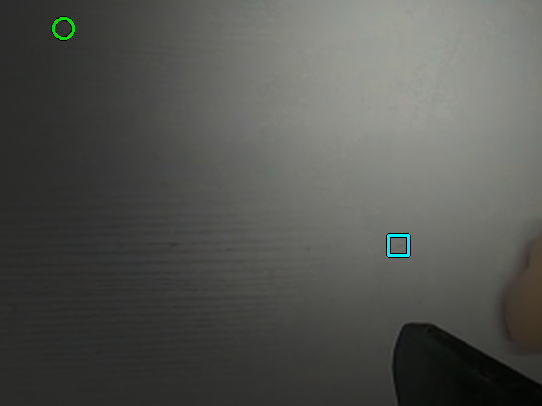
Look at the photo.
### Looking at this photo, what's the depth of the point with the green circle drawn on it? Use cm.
roughly 37.5 cm

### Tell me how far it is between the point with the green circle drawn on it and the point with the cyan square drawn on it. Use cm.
roughly 18.2 cm

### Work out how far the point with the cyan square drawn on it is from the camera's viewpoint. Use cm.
roughly 37.4 cm

